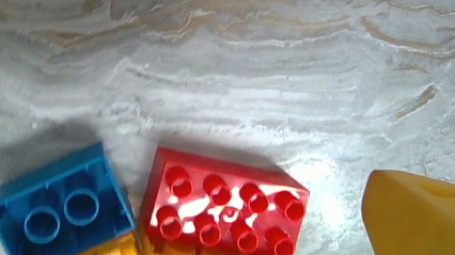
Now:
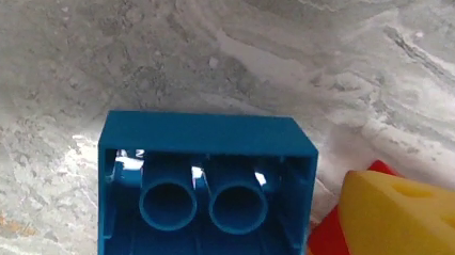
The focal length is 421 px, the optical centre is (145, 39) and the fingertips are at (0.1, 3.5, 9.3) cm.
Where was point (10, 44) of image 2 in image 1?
out of view
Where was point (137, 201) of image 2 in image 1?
[24, 230]
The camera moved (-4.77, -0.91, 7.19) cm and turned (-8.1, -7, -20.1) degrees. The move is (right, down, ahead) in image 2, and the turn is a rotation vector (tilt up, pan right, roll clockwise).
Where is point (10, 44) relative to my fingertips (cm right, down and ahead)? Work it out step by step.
Match in image 1: out of view, so can't triangulate
Depth by eye ≈ 11.1 cm
Right of the camera = (x - centre x) * depth / focal length = (10 - 145) * 11.1 / 421 = -3.6 cm
Down from the camera = (y - centre y) * depth / focal length = (44 - 39) * 11.1 / 421 = 0.1 cm
From the fingertips = (right, down, depth) - fingertips = (-3.6, 0.1, 11.1) - (0.1, 3.5, 9.3) = (-3.7, -3.4, 1.8) cm
Between the fingers? no
